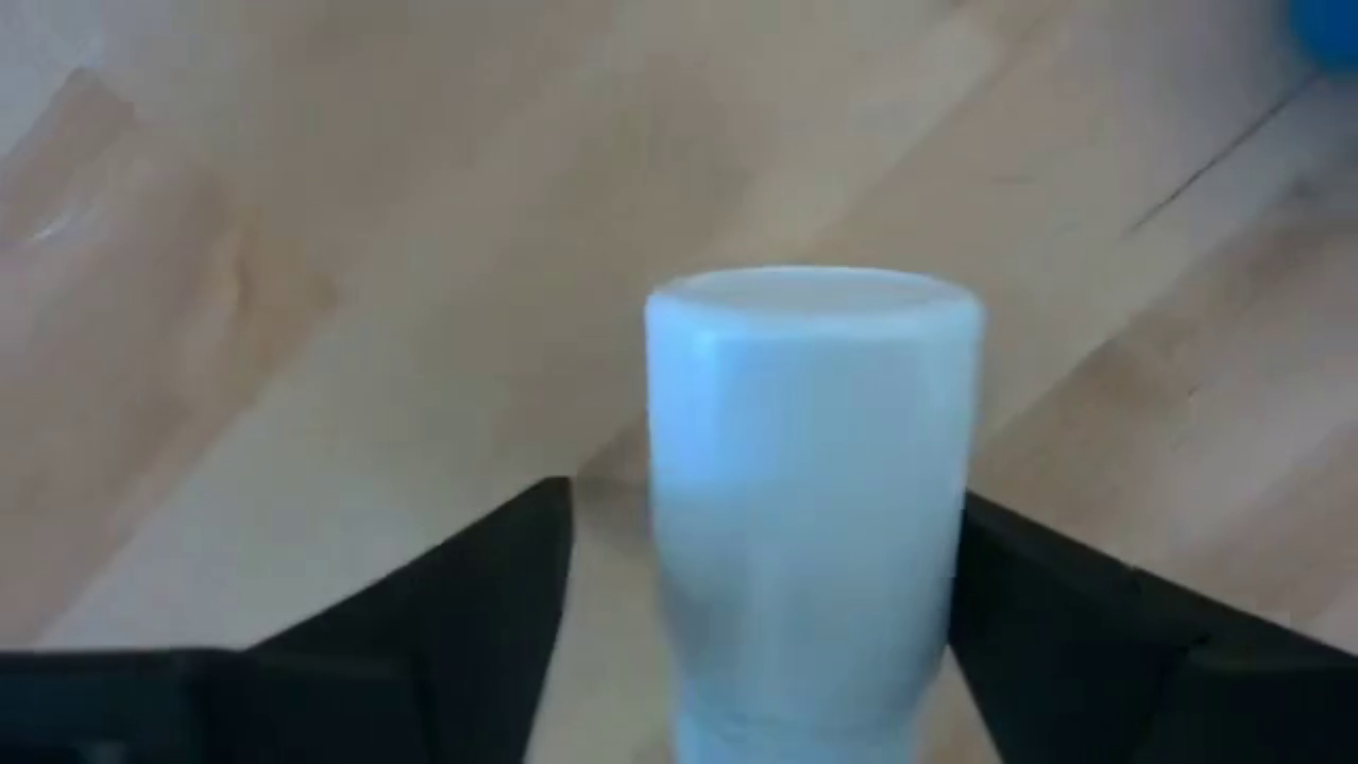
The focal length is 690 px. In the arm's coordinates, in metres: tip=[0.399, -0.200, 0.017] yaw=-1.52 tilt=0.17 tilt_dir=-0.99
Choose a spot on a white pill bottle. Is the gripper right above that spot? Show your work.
White pill bottle: at (809, 489)
Where the gripper would land: (748, 509)
Error right in the picture: about -0.001 m
Error up in the picture: about 0.017 m
Picture right, in the arm's axes = (cos(yaw), sin(yaw)) = (cos(-1.52), sin(-1.52)) = (0.051, -0.999)
Picture up, in the arm's axes = (-sin(yaw), cos(yaw)) = (0.999, 0.051)
Move = error right * picture right + error up * picture up = -0.001 * (0.051, -0.999) + 0.017 * (0.999, 0.051) = (0.017, 0.002) m
New position = tip + move = (0.399, -0.200) + (0.017, 0.002) = (0.416, -0.198) m
Length of the move = sqrt(0.017^2 + 0.002^2) = 0.017 m
Lined up (within 0.02 m)? 0.017 < 0.02, so yes
